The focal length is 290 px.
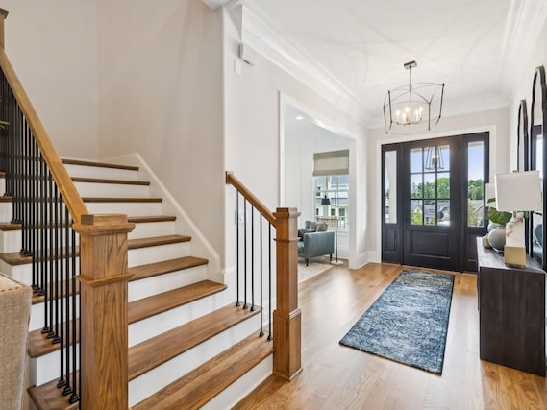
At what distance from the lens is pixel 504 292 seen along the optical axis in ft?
7.18

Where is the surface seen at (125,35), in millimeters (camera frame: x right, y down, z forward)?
(-1796, -2065, 3478)

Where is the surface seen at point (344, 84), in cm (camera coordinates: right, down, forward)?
(100, -170, 402)

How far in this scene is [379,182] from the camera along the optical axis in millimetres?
5565

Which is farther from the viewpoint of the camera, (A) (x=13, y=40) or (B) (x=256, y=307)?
(A) (x=13, y=40)

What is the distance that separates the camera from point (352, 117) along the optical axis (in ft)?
16.1

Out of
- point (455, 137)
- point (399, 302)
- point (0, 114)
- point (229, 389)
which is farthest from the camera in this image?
point (455, 137)

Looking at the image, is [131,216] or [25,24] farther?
[25,24]

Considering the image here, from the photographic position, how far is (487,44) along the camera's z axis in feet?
9.97

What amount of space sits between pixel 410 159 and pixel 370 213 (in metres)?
1.23

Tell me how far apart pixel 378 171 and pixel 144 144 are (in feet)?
13.8

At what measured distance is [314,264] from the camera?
18.5 feet

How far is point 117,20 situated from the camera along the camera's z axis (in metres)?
3.62

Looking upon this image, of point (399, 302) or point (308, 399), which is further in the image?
point (399, 302)

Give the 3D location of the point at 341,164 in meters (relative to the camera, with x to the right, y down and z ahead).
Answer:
(1.52, -0.90, 6.40)

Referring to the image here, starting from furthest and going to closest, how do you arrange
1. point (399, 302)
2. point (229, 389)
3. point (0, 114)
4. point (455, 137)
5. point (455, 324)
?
point (455, 137) → point (399, 302) → point (455, 324) → point (0, 114) → point (229, 389)

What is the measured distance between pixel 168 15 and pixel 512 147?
4.70 metres

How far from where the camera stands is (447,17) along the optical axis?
2.61 m

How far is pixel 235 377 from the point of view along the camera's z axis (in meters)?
1.73

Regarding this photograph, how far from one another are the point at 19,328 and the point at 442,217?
5.56m

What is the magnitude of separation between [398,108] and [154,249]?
4.66m

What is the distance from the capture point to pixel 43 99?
3.65 metres

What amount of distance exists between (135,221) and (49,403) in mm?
1444
